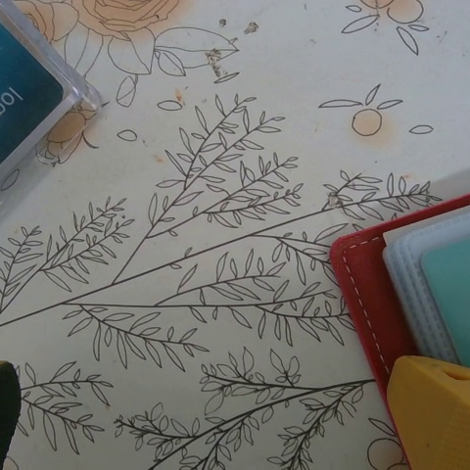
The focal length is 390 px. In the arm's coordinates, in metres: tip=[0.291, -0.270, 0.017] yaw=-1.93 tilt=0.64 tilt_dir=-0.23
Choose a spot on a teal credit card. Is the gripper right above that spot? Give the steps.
Teal credit card: pixel (467, 271)
Going straight down, the gripper lands at: (206, 371)
Offset right in the image ≈ 0.064 m
Offset up in the image ≈ 0.024 m
Image right, in the arm's axes = (cos(yaw), sin(yaw)) = (cos(-1.93), sin(-1.93)) = (-0.352, -0.936)
Image up, in the arm's axes = (-sin(yaw), cos(yaw)) = (0.936, -0.352)
Move = offset right * image right + offset up * image up = 0.064 * (-0.352, -0.936) + 0.024 * (0.936, -0.352) = (0.000, -0.068) m
Target = tip + move = (0.291, -0.270) + (0.000, -0.068) = (0.291, -0.338) m
Length of the move = sqrt(0.000^2 + (-0.068)^2) = 0.068 m
Lined up (within 0.02 m)? 0.068 >= 0.02, so no
